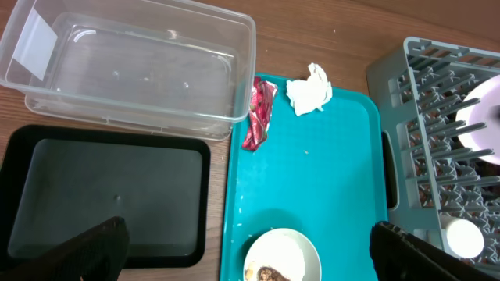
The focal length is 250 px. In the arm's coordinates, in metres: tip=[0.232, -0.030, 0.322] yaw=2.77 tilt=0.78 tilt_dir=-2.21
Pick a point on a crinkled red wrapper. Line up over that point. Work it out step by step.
Crinkled red wrapper: at (264, 90)
Spot straight below the gripper: (196, 220)
Error right in the picture ~ 0.103 m
Error up in the picture ~ 0.228 m
Picture right, in the arm's axes = (cos(yaw), sin(yaw)) = (cos(2.77), sin(2.77)) = (-0.932, 0.363)
Picture up, in the arm's axes = (-sin(yaw), cos(yaw)) = (-0.363, -0.932)
Move = error right * picture right + error up * picture up = 0.103 * (-0.932, 0.363) + 0.228 * (-0.363, -0.932) = (-0.179, -0.175) m
Goal = tip + move = (0.232, -0.030) + (-0.179, -0.175) = (0.053, -0.205) m
Length of the move = sqrt((-0.179)**2 + (-0.175)**2) = 0.250 m
Lined up before moving (within 0.02 m)? 0.250 >= 0.02, so no
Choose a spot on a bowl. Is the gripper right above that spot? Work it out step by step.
Bowl: at (283, 252)
Spot straight below the gripper: (196, 220)
Error right in the picture ~ 0.140 m
Error up in the picture ~ -0.048 m
Picture right, in the arm's axes = (cos(yaw), sin(yaw)) = (cos(2.77), sin(2.77)) = (-0.932, 0.363)
Picture up, in the arm's axes = (-sin(yaw), cos(yaw)) = (-0.363, -0.932)
Move = error right * picture right + error up * picture up = 0.140 * (-0.932, 0.363) + (-0.048) * (-0.363, -0.932) = (-0.113, 0.096) m
Goal = tip + move = (0.232, -0.030) + (-0.113, 0.096) = (0.119, 0.066) m
Length of the move = sqrt((-0.113)**2 + 0.096**2) = 0.148 m
Lined up (within 0.02 m)? 0.148 >= 0.02, so no
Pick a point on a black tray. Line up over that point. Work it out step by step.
Black tray: at (83, 176)
Spot straight below the gripper: (196, 220)
Error right in the picture ~ -0.171 m
Error up in the picture ~ 0.061 m
Picture right, in the arm's axes = (cos(yaw), sin(yaw)) = (cos(2.77), sin(2.77)) = (-0.932, 0.363)
Picture up, in the arm's axes = (-sin(yaw), cos(yaw)) = (-0.363, -0.932)
Move = error right * picture right + error up * picture up = -0.171 * (-0.932, 0.363) + 0.061 * (-0.363, -0.932) = (0.137, -0.119) m
Goal = tip + move = (0.232, -0.030) + (0.137, -0.119) = (0.369, -0.149) m
Length of the move = sqrt(0.137**2 + (-0.119)**2) = 0.181 m
Lined up before moving (within 0.02 m)? 0.181 >= 0.02, so no
